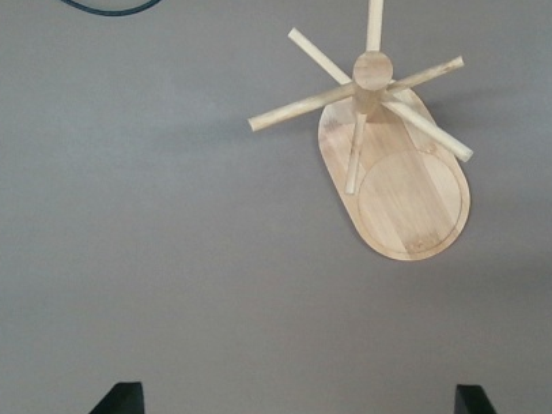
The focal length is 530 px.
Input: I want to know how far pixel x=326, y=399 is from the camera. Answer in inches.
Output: 25 inches.
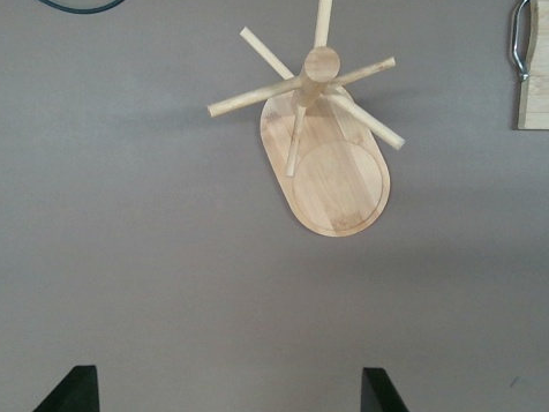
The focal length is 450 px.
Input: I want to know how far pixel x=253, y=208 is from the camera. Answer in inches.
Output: 24 inches.
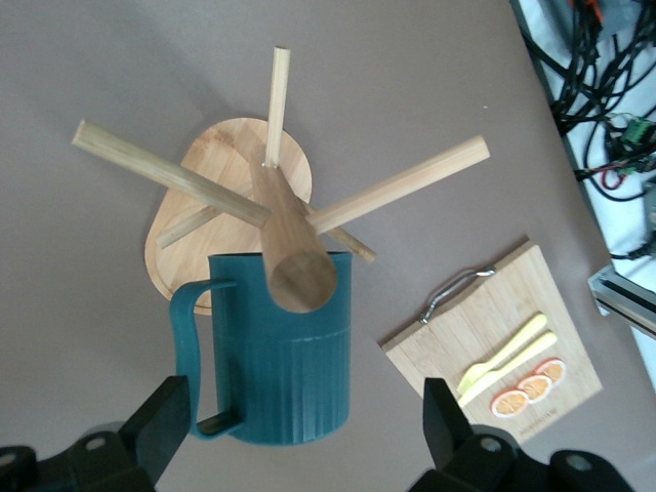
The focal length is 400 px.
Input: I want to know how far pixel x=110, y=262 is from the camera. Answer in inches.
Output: 16 inches.
